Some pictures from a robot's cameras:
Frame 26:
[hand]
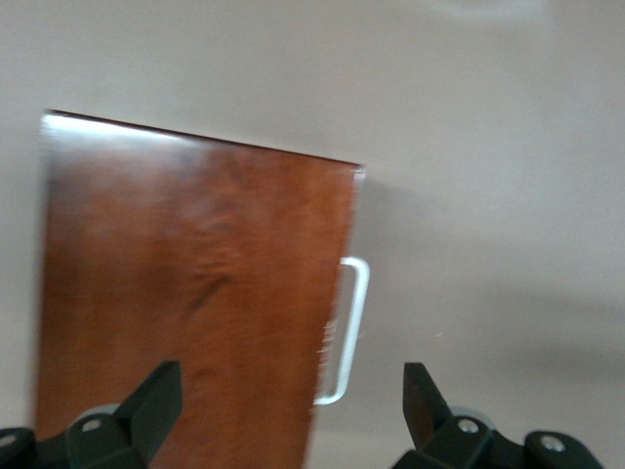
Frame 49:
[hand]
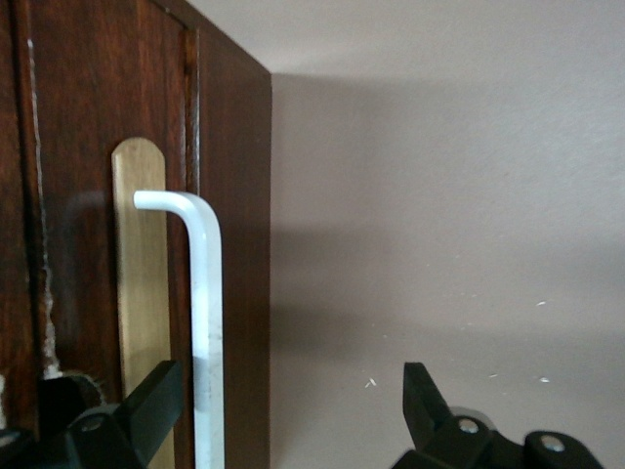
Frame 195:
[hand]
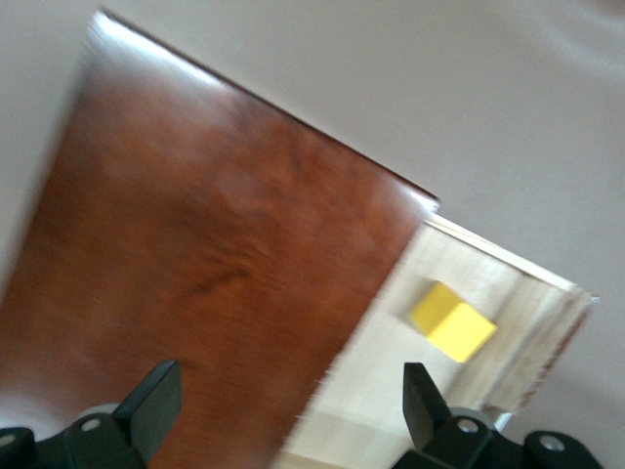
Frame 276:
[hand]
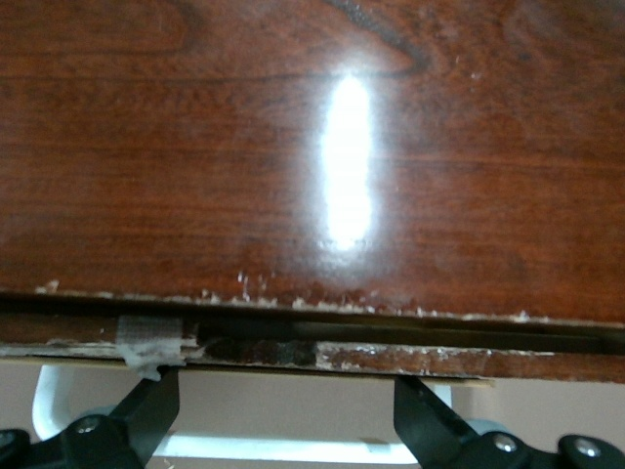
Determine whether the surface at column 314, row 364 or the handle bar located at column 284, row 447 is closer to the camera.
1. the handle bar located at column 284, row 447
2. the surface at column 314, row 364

2

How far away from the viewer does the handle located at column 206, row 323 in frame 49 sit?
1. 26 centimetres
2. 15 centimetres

2

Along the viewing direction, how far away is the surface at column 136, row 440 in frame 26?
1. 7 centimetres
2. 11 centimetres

2

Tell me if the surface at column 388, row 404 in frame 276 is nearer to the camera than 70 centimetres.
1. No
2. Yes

2

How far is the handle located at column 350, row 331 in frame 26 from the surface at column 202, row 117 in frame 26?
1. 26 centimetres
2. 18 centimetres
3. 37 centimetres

3

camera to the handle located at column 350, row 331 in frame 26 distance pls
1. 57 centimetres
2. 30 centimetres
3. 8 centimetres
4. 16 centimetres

1

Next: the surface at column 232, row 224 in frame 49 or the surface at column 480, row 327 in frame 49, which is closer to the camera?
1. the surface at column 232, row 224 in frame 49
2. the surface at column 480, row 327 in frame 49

1

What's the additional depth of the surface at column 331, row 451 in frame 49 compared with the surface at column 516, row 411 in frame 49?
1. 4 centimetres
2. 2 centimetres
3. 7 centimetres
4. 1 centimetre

1

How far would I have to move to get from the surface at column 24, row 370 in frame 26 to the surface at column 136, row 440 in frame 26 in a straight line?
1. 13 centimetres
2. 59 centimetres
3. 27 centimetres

2

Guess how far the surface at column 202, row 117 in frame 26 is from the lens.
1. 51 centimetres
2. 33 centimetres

1

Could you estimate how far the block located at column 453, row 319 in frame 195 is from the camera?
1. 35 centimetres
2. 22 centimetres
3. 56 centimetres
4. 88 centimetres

1

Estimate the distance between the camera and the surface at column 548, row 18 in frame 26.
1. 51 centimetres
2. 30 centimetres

1

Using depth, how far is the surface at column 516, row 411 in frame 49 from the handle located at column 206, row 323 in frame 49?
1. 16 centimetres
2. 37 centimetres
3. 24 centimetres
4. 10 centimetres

3

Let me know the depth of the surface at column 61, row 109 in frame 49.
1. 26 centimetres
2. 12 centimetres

2

